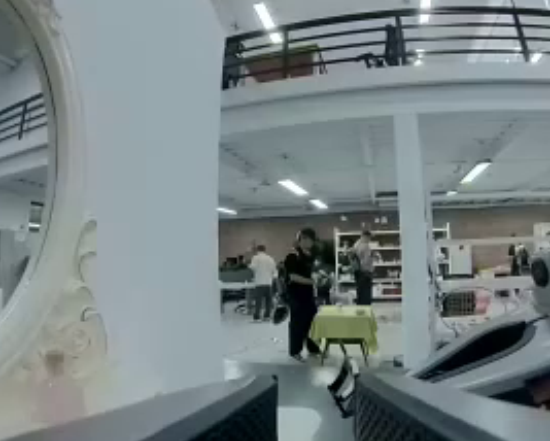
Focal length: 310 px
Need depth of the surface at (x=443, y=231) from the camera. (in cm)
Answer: 548.3
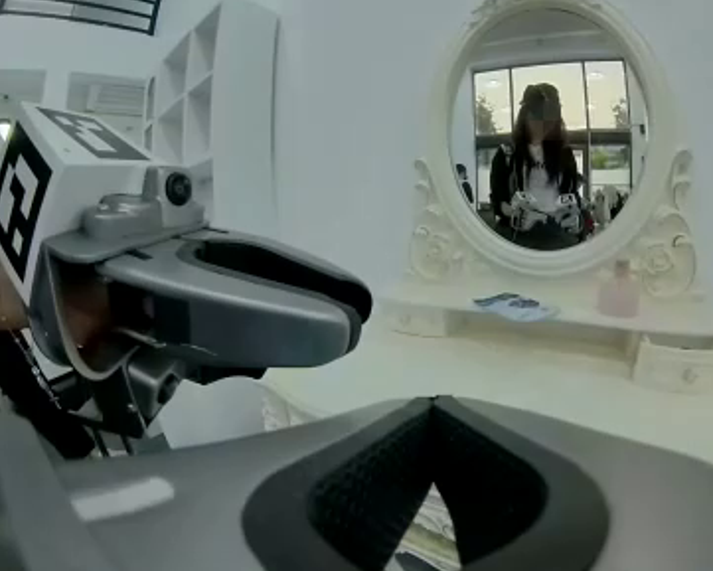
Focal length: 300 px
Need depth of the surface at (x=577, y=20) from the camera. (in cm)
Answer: 36.4
